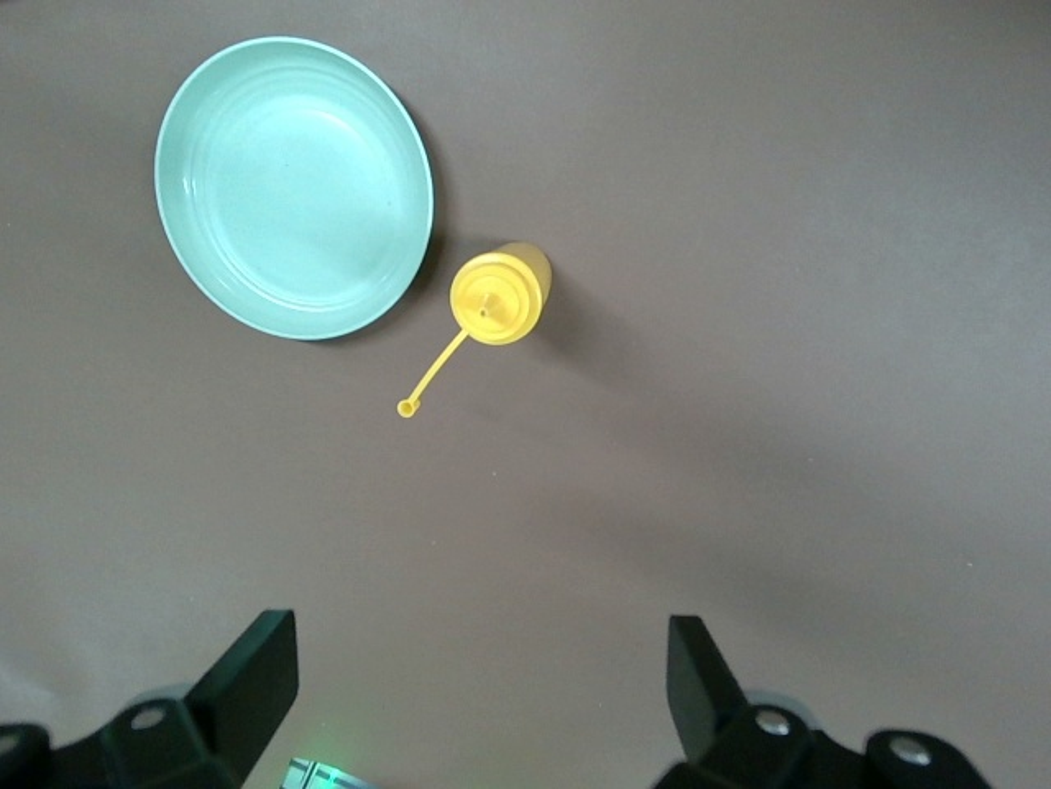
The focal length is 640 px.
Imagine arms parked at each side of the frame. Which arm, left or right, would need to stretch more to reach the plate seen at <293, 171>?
right

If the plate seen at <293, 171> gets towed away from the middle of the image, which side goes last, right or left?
right

